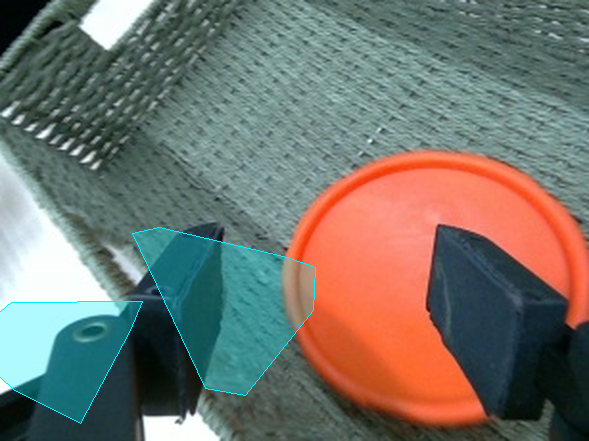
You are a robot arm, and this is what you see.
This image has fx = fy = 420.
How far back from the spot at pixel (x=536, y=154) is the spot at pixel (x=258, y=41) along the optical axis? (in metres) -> It's 0.112 m farther away.
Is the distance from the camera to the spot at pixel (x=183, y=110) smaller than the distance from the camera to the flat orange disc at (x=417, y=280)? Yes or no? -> No
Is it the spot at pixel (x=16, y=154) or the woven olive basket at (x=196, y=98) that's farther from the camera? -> The woven olive basket at (x=196, y=98) is farther.
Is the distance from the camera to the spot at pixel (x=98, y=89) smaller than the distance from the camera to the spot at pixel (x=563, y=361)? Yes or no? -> No
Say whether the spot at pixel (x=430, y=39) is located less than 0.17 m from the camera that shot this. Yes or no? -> No
